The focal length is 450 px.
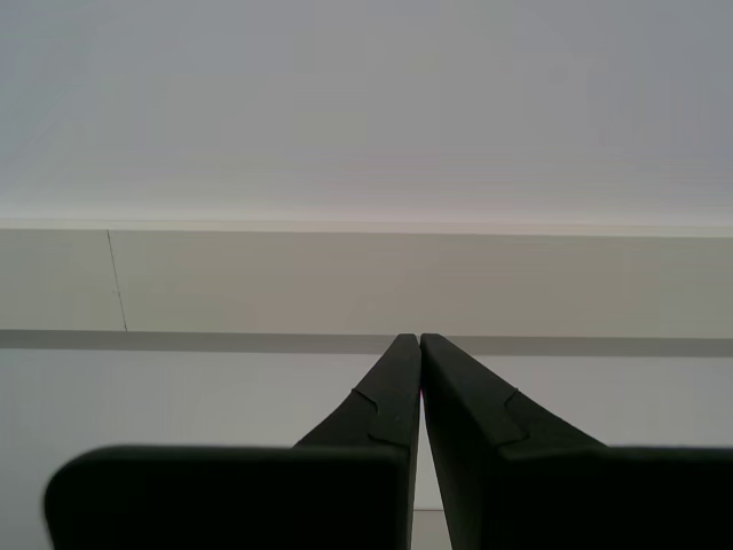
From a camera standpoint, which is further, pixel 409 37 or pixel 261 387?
pixel 261 387

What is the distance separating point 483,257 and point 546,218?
0.261 ft

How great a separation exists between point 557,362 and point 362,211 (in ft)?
0.95

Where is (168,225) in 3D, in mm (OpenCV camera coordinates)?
(-207, -53, 465)

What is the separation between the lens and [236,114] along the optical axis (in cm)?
43.4

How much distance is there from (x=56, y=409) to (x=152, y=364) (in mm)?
145

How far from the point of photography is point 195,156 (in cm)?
44.9

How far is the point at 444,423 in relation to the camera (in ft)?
0.26

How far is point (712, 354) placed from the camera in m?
0.52

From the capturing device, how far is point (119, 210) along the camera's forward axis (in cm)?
46.8

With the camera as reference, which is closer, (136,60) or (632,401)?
(136,60)

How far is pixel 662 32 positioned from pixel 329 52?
306 millimetres

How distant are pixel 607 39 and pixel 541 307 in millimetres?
264

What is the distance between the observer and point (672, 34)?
408 millimetres

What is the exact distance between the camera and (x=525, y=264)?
466 millimetres

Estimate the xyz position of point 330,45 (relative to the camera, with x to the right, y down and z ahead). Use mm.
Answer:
(-34, -213, 412)

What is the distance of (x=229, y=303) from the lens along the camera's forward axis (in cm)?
48.5

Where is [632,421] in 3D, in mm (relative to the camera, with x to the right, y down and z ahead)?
(329, 180, 553)

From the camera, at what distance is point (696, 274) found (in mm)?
467

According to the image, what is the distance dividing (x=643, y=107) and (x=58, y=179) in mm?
586
